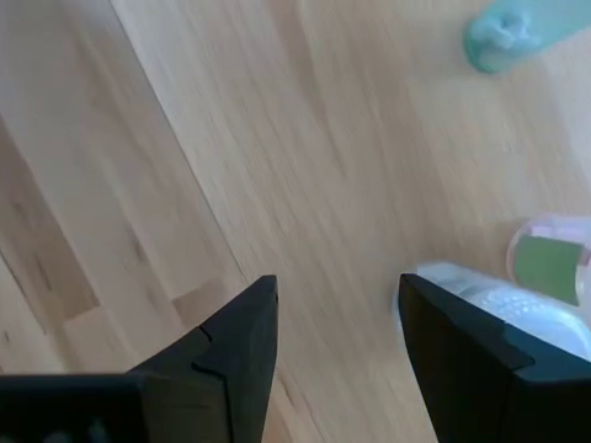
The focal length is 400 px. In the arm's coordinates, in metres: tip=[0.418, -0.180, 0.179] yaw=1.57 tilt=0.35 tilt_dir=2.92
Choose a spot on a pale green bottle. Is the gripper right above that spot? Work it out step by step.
Pale green bottle: pixel (518, 26)
Where the gripper would land: (328, 271)
Error right in the picture ~ 0.055 m
Error up in the picture ~ 0.079 m
Picture right, in the arm's axes = (cos(yaw), sin(yaw)) = (cos(1.57), sin(1.57)) = (0.001, 1.000)
Picture up, in the arm's axes = (-sin(yaw), cos(yaw)) = (-1.000, 0.001)
Move = error right * picture right + error up * picture up = 0.055 * (0.001, 1.000) + 0.079 * (-1.000, 0.001) = (-0.079, 0.055) m
Target = tip + move = (0.418, -0.180) + (-0.079, 0.055) = (0.339, -0.125) m
Distance to move = sqrt((-0.079)**2 + 0.055**2) = 0.096 m
Lined up (within 0.02 m)? 0.096 >= 0.02, so no
